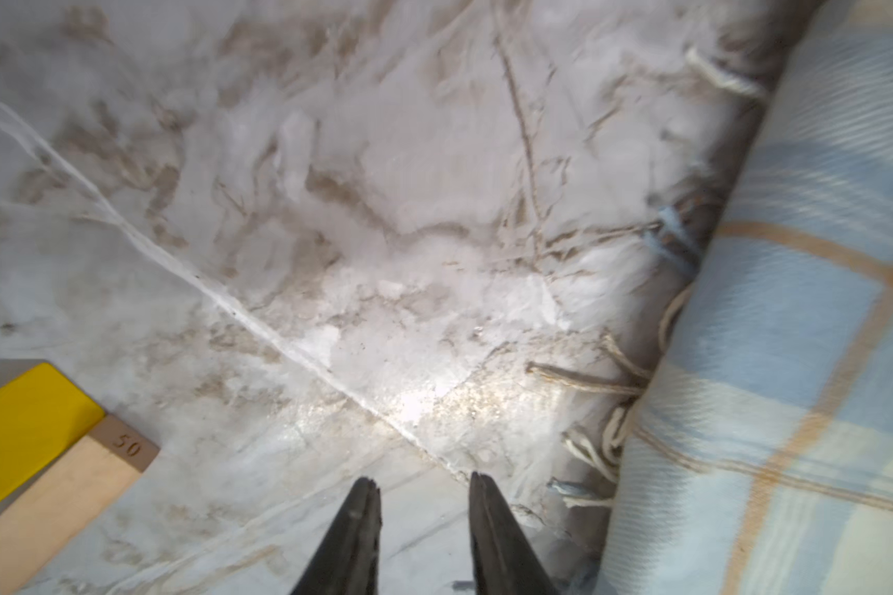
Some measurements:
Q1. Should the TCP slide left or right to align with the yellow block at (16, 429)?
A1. left

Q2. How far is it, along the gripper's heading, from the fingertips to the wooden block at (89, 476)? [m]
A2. about 0.027 meters

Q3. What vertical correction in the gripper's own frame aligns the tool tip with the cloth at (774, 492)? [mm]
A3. down 54 millimeters

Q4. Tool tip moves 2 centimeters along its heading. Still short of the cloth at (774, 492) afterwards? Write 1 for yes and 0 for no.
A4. 1

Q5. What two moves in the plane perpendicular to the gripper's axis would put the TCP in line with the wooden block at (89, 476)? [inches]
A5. left 5.1 inches, then down 1.2 inches

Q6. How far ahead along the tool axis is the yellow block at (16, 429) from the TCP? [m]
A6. about 0.029 meters

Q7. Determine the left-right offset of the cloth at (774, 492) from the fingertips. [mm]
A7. right 153 millimeters

